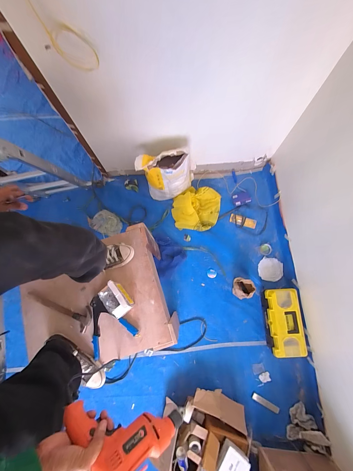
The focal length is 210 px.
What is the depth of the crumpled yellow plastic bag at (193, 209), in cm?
159.8
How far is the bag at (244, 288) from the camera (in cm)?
140.8
